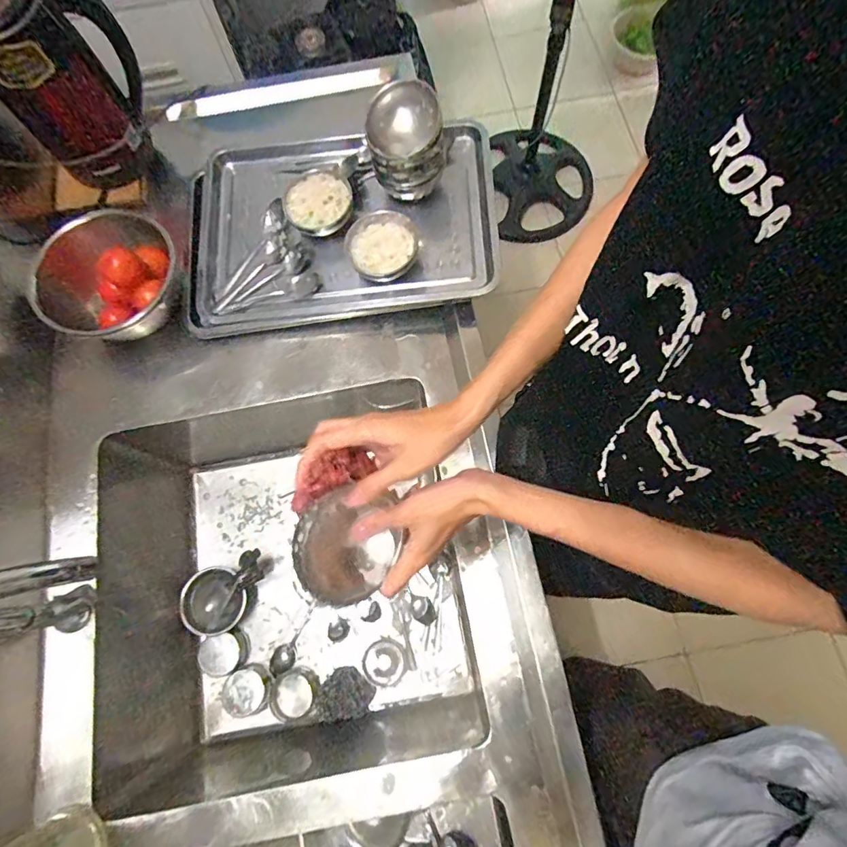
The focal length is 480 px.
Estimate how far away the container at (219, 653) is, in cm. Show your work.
Endpoints: (197, 653), (248, 653)
Physical size ≈ 9.2 cm
Size in the image = 248 - 197 = 51 px
Distance = focal length × physical size / size in the image = 480 × 9.2 / 51 = 86.6 cm
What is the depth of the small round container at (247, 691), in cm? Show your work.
Endpoints: (245, 666), (245, 717)
Physical size ≈ 8.9 cm
Size in the image = 717 - 666 = 51 px
Distance = focal length × physical size / size in the image = 480 × 8.9 / 51 = 83.8 cm
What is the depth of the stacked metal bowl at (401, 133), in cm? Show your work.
Endpoints: (398, 80), (413, 201)
Physical size ≈ 18.5 cm
Size in the image = √((413 - 398)² + (201 - 80)²) = 122 px
Distance = focal length × physical size / size in the image = 480 × 18.5 / 122 = 72.8 cm
